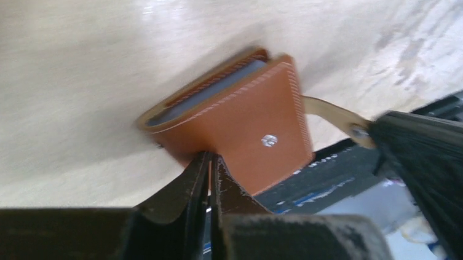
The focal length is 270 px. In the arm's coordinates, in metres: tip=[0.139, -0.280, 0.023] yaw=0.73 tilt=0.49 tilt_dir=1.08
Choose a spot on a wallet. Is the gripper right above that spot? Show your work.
Wallet: at (233, 115)
Where the gripper would land: (198, 139)
Gap right in the image ≈ 0.011 m
Gap up in the image ≈ 0.029 m
Image right, in the arm's axes = (cos(yaw), sin(yaw)) = (cos(0.73), sin(0.73)) = (0.745, 0.667)
Image up, in the arm's axes = (-sin(yaw), cos(yaw)) = (-0.667, 0.745)
Move = gap right × image right + gap up × image up = 0.011 × (0.745, 0.667) + 0.029 × (-0.667, 0.745) = (-0.011, 0.029) m
New position = tip + move = (0.139, -0.280) + (-0.011, 0.029) = (0.128, -0.251) m
Distance to move = √((-0.011)² + 0.029²) = 0.031 m
Lined up (within 0.02 m)? 0.031 ≥ 0.02, so no
